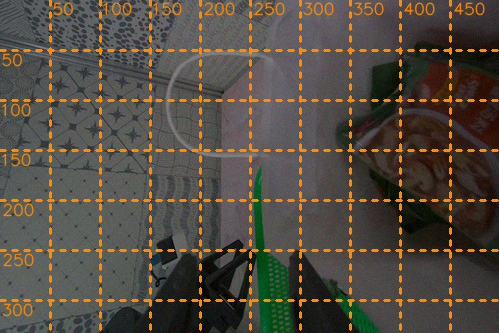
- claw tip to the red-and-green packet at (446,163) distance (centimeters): 20
